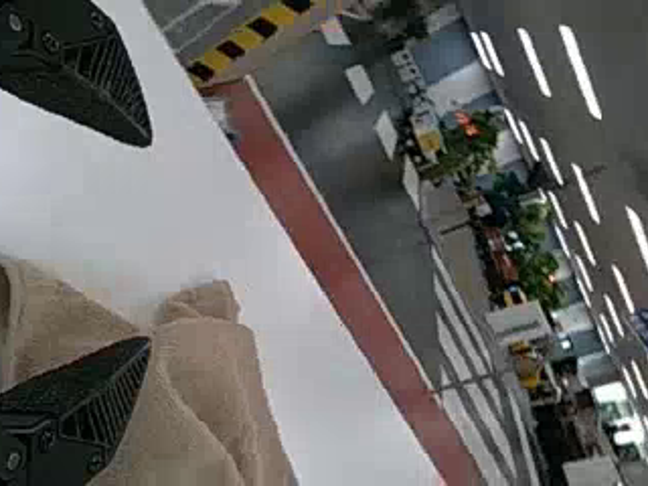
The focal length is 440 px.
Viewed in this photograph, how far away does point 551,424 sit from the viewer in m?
8.068

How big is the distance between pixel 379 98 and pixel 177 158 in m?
8.296

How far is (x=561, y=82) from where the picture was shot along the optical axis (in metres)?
6.440

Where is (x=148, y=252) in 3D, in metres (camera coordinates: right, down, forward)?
(-0.146, 0.008, 0.364)

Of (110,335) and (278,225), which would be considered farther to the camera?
(278,225)

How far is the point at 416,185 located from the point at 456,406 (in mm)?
4526

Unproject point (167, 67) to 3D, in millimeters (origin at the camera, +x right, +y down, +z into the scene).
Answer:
(-182, -203, 502)

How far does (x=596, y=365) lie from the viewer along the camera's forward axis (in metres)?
9.605

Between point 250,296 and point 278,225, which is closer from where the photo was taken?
point 250,296

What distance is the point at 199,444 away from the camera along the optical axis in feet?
0.864

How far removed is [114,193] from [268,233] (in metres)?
0.224

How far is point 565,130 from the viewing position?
7434 mm

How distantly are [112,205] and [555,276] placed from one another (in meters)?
11.917

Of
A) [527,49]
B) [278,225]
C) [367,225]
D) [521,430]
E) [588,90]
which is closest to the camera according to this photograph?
[278,225]

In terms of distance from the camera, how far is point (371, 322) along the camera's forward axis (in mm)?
3122

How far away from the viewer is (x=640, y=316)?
296.1cm

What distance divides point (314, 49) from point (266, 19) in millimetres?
3471

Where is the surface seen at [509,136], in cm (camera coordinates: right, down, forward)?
(482.7, -277.6, 1144.2)

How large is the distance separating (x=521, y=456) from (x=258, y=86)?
5690mm

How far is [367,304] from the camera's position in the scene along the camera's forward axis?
3180 millimetres

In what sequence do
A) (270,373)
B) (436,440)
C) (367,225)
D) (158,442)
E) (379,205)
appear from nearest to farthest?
(158,442), (270,373), (436,440), (367,225), (379,205)

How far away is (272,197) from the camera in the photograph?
2540mm

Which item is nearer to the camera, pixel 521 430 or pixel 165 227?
pixel 165 227
